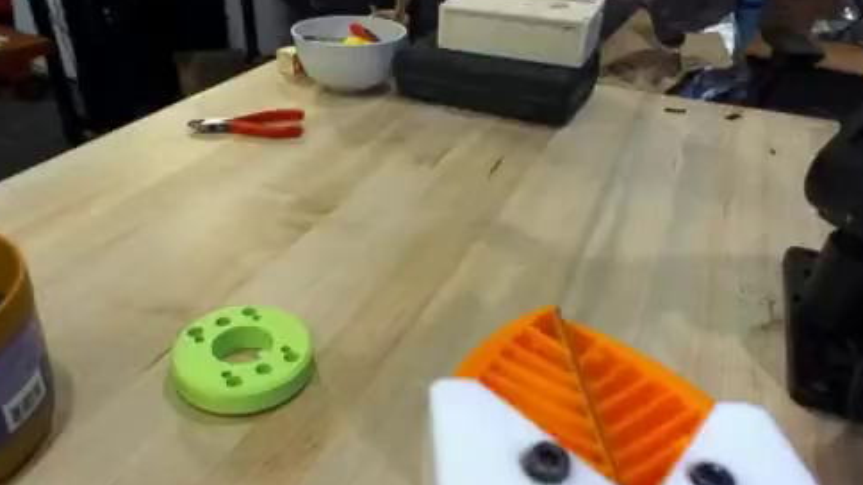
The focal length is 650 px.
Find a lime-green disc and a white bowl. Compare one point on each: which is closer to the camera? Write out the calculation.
Lime-green disc: at (229, 386), depth ≈ 38.6 cm
White bowl: at (352, 68), depth ≈ 82.8 cm
Depths: 38.6 < 82.8
Answer: lime-green disc
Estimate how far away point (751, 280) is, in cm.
52.4
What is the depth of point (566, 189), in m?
0.648
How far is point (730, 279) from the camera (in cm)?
52.5
